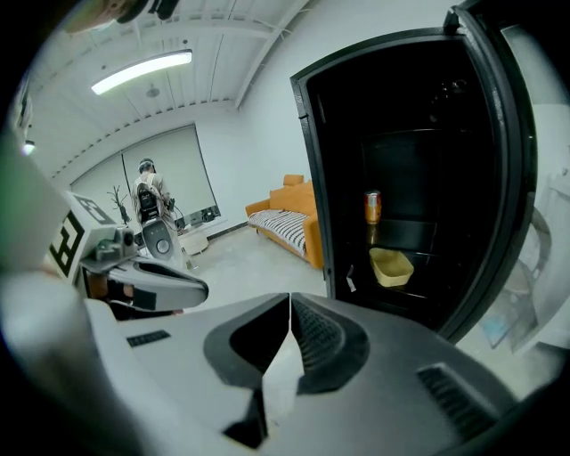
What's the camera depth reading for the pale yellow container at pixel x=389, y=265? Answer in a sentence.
The pale yellow container at pixel x=389, y=265 is at a depth of 0.41 meters.
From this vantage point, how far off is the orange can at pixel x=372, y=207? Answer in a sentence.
The depth of the orange can at pixel x=372, y=207 is 0.41 meters.
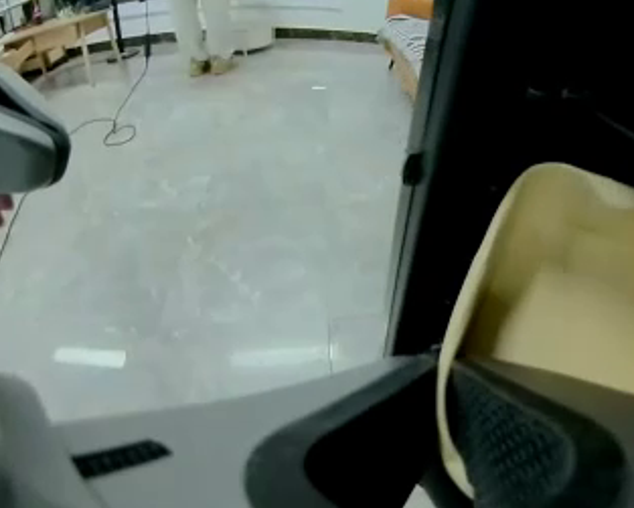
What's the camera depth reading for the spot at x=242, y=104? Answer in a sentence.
The spot at x=242, y=104 is at a depth of 1.48 meters.
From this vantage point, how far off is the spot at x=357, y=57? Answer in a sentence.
The depth of the spot at x=357, y=57 is 2.00 meters.
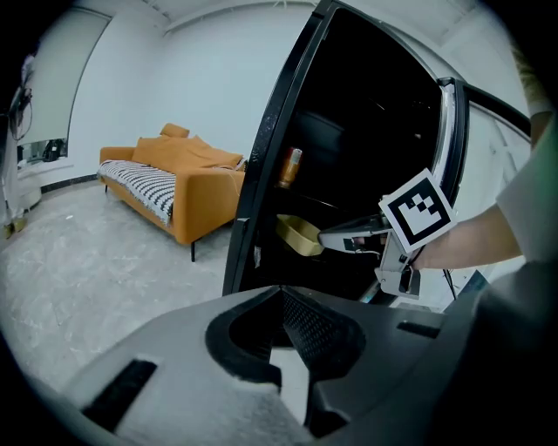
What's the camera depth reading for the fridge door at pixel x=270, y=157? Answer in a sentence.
The fridge door at pixel x=270, y=157 is at a depth of 0.16 meters.
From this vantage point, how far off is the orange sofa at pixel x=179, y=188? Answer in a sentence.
The depth of the orange sofa at pixel x=179, y=188 is 0.48 meters.
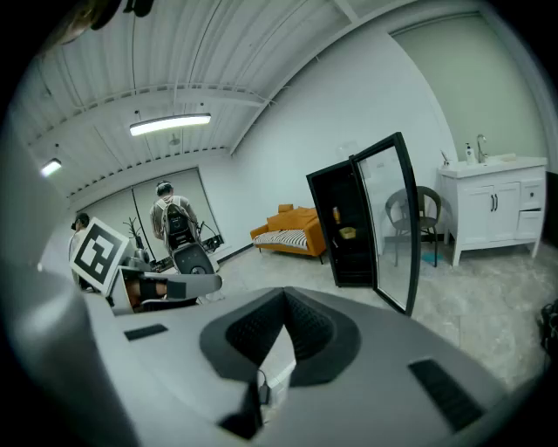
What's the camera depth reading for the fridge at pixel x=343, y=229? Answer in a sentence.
The fridge at pixel x=343, y=229 is at a depth of 1.12 meters.
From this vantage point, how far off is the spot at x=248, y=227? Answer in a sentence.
The depth of the spot at x=248, y=227 is 3.61 meters.
